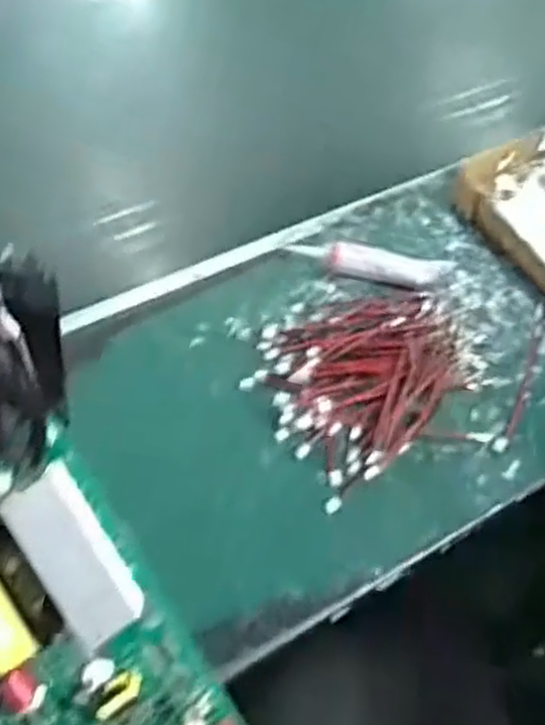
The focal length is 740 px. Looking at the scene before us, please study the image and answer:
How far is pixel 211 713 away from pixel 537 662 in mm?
922

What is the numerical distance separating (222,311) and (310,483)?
15.6 centimetres

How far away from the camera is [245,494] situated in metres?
0.52

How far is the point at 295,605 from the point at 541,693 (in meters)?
0.83

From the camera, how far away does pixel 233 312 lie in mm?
586

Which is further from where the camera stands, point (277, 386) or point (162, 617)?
point (277, 386)

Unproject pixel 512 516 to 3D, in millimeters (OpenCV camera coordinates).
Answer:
(403, 253, 1237)

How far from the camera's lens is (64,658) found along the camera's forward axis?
374 millimetres

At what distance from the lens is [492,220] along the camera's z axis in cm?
59.9

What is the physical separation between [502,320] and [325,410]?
16.9 centimetres

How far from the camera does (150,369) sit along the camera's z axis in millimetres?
569

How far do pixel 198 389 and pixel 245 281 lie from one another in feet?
0.34

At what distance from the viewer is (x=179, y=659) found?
0.38 metres

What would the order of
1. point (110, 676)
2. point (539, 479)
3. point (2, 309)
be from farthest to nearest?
point (539, 479) → point (110, 676) → point (2, 309)

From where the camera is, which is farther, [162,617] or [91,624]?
[162,617]

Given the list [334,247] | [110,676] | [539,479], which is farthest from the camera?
[334,247]

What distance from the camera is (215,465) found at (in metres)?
0.54

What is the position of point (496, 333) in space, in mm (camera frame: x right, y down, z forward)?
(178, -23, 571)

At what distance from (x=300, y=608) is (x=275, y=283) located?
0.25 metres

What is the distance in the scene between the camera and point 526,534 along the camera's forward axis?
1208mm

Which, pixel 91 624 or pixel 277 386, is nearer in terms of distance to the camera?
pixel 91 624

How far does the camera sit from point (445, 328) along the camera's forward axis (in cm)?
54.6

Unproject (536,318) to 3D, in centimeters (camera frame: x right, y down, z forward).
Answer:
(21.2, -3.5, 57.2)
